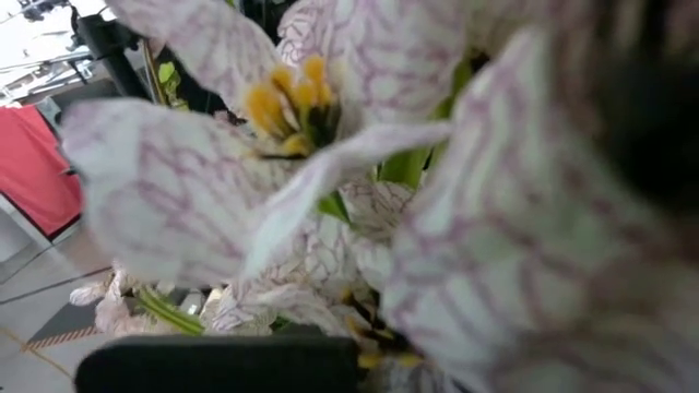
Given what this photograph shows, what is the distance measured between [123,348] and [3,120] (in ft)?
19.03

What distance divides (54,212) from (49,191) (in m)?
0.27

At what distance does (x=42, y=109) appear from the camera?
437.4cm

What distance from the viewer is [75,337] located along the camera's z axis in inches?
92.76

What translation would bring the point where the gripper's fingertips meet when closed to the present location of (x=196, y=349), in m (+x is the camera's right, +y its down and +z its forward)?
(-0.026, -0.004, -0.075)

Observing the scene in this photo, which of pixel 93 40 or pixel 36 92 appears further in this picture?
pixel 36 92

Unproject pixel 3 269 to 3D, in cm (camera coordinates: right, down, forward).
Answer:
(-401.0, 79.7, 403.0)

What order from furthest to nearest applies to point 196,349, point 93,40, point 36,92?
point 36,92 → point 93,40 → point 196,349

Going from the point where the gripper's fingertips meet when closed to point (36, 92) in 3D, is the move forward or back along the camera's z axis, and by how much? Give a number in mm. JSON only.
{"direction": "forward", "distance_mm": 3980}

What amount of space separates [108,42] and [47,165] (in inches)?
196.78

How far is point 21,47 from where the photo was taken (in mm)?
3964

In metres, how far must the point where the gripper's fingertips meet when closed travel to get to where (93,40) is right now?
0.84

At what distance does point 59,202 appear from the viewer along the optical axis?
4.48 metres

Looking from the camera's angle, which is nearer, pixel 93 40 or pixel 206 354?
pixel 206 354

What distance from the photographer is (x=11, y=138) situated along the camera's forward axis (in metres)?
4.13

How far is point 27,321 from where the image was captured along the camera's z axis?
9.239 feet

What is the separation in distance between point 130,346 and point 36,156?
5809mm

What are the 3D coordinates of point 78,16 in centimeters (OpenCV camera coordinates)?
(-52.8, -35.2, 67.3)

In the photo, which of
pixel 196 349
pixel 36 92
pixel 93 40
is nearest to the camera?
pixel 196 349

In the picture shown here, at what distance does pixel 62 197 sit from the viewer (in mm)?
4521

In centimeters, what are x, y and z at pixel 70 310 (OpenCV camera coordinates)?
(-218.6, 85.9, 270.9)

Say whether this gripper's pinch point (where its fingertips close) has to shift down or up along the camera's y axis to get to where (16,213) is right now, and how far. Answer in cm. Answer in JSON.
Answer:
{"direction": "down", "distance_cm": 14.6}

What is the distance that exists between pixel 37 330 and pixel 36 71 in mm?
3144

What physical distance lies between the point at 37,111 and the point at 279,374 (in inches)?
234.01

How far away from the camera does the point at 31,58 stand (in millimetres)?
4027

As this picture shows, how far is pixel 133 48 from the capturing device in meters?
0.73
